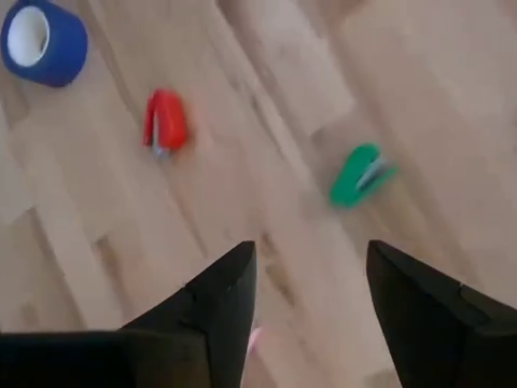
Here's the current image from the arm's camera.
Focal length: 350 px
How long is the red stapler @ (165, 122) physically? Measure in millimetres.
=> 42 millimetres
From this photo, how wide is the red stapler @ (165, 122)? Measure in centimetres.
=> 2.8 centimetres
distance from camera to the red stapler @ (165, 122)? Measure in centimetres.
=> 23.2 centimetres
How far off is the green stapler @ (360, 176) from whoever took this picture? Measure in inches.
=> 7.5 inches
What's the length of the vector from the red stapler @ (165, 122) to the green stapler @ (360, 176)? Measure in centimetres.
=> 13.3 centimetres
